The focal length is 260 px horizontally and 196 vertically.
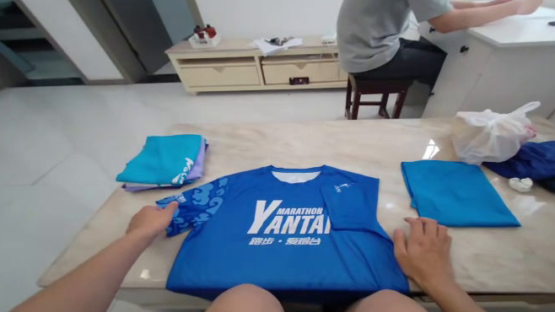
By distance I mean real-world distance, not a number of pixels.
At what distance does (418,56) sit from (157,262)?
4.401ft

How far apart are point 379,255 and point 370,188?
21.5 cm

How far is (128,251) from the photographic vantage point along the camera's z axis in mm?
401

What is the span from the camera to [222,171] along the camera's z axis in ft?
2.479

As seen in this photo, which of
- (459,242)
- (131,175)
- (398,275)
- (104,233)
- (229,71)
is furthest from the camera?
(229,71)

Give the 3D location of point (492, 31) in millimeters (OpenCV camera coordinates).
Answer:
(711, -546, 838)

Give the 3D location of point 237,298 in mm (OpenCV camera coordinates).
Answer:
(-43, 209, 283)

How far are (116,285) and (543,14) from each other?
209.3cm

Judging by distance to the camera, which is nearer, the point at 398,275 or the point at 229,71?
the point at 398,275

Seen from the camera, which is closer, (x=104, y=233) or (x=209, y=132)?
(x=104, y=233)

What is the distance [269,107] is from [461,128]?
1518 mm

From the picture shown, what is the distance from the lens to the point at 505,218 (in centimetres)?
50.6

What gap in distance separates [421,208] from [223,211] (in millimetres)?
458

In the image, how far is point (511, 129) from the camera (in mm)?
590

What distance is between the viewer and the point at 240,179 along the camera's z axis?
71.8 cm

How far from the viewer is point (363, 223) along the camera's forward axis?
0.542 m

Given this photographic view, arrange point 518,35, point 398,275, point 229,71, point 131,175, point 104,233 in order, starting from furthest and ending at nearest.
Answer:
point 229,71 → point 518,35 → point 131,175 → point 104,233 → point 398,275

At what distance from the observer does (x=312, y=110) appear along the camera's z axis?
1.876 metres

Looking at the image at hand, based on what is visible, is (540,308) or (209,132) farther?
(209,132)

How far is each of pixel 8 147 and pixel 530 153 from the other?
2523 millimetres

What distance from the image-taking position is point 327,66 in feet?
6.416

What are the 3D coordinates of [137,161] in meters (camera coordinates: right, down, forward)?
(-0.375, 0.022, 0.755)

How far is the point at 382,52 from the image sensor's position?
109.5cm
